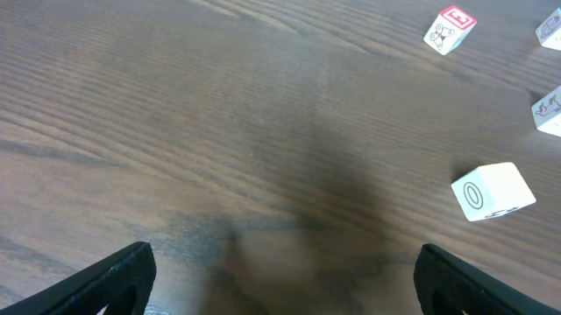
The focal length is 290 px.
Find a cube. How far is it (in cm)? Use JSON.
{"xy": [454, 22], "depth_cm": 27.3}
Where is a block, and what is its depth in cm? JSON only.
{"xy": [492, 191], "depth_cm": 18.4}
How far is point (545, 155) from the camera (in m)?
0.244
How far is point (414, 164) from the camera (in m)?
0.223
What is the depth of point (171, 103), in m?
0.221
